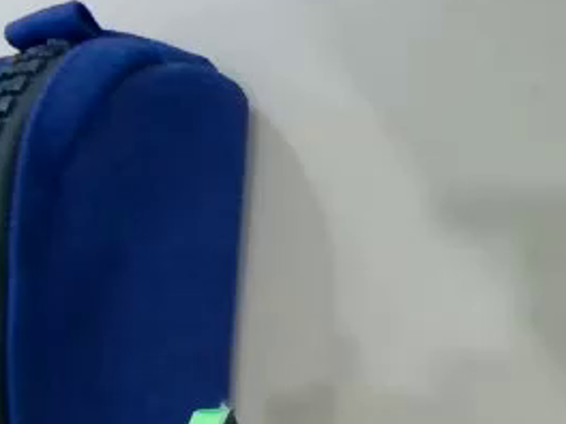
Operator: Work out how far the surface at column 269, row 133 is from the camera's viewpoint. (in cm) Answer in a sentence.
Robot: I'd say 27.2 cm.
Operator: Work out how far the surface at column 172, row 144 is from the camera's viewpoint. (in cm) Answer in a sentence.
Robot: I'd say 23.7 cm.
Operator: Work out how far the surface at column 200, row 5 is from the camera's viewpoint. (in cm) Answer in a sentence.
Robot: I'd say 28.6 cm.
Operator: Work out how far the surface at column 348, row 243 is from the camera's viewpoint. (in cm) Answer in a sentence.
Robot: I'd say 26.0 cm.
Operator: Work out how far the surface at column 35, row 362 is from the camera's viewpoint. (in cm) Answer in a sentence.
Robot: I'd say 19.2 cm.
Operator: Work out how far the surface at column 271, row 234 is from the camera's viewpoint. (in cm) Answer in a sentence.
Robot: I'd say 26.9 cm.
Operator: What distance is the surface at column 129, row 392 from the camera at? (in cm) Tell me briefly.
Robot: Roughly 22.8 cm from the viewpoint.
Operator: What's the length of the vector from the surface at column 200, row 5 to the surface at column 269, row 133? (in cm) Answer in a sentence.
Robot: My estimate is 5.9 cm.
